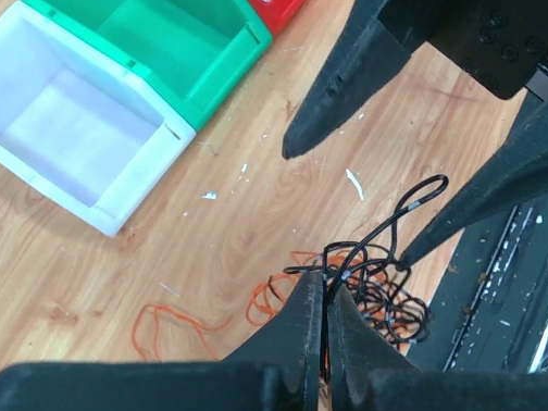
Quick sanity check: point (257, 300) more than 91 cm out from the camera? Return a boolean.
False

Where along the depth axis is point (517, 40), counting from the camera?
Approximately 14.9 cm.

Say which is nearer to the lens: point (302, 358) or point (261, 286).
Point (302, 358).

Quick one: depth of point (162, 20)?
Approximately 51.4 cm.

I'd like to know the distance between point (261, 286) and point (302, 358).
Approximately 34.3 cm.

